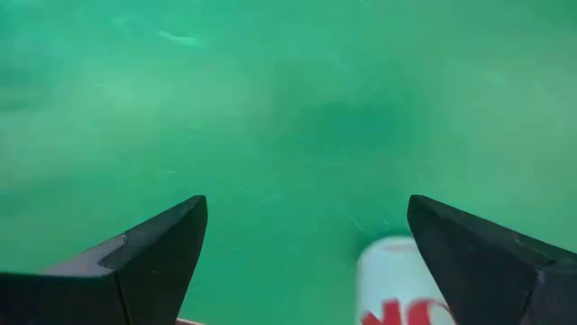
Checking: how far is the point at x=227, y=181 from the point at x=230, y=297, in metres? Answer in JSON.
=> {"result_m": 0.126}
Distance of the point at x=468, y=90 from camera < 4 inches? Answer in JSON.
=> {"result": false}
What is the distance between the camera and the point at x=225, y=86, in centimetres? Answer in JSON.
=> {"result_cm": 22.7}
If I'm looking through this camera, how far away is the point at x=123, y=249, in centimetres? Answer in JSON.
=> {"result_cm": 6.6}
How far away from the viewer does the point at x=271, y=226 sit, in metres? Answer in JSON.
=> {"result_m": 0.256}
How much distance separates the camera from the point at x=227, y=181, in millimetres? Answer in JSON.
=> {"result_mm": 253}
